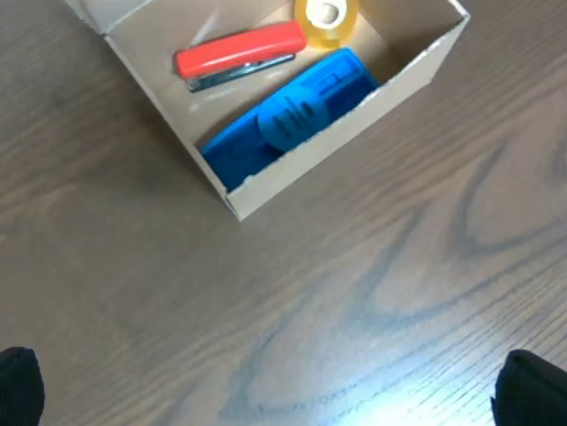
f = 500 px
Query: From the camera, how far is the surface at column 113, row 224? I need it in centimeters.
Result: 38.6cm
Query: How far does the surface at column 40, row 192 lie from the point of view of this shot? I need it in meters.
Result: 0.392m
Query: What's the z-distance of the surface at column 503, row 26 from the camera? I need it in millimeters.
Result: 410mm
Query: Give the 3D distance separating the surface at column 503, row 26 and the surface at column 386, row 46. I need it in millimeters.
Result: 100mm
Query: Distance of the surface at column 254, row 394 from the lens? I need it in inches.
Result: 14.3in
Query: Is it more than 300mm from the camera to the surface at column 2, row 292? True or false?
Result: True
